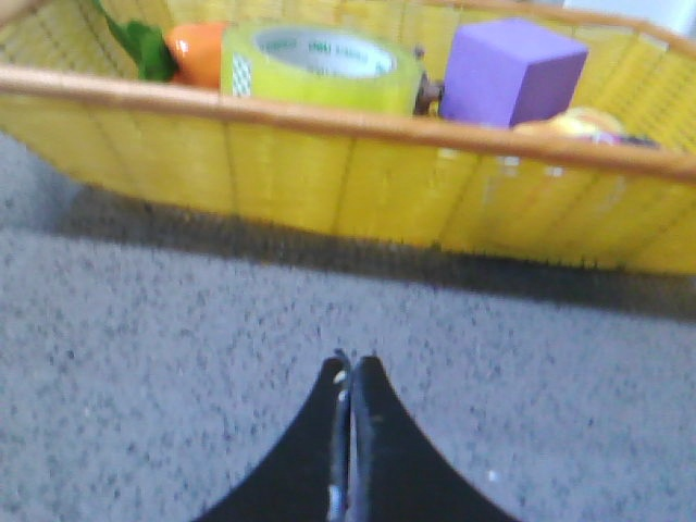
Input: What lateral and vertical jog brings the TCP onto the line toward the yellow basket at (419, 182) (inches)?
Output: Right: 1 in, up: 1 in
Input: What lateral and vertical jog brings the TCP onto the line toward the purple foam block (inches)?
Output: Right: 4 in, up: 2 in
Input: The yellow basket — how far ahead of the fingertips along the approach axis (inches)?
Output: 4 in
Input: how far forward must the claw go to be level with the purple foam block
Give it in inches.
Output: 9 in
